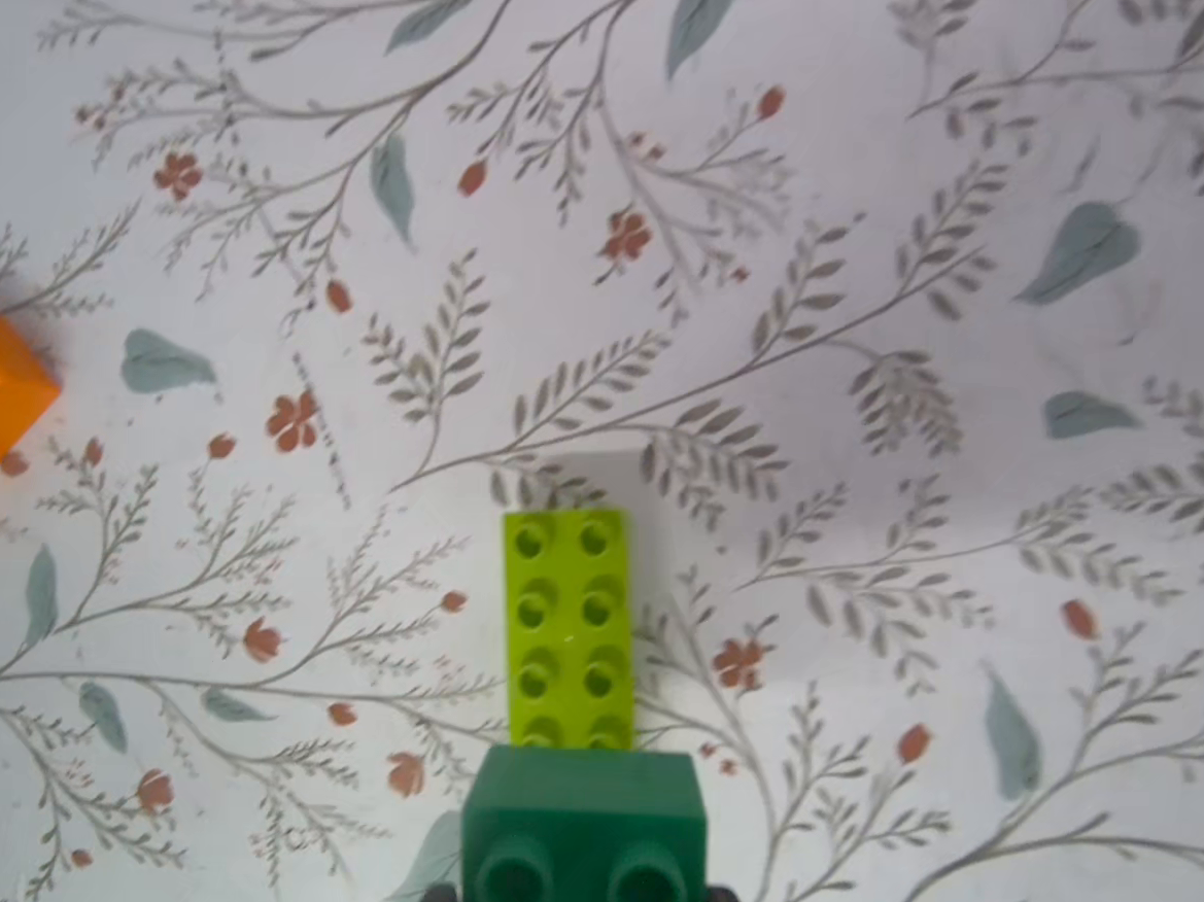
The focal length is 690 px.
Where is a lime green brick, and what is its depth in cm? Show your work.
Location: (572, 698)
Opposite edges: (508, 633), (630, 629)
Size in pixels = sqrt((630 - 508)^2 + (633 - 629)^2) = 122 px
Real size ≈ 3.1 cm
Distance = focal length * real size / size in pixels = 690 * 3.1 / 122 = 17.5 cm
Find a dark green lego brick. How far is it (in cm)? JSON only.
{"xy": [585, 827], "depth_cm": 8.2}
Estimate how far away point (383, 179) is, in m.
0.207
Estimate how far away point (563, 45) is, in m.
0.203
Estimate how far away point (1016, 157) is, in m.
0.185
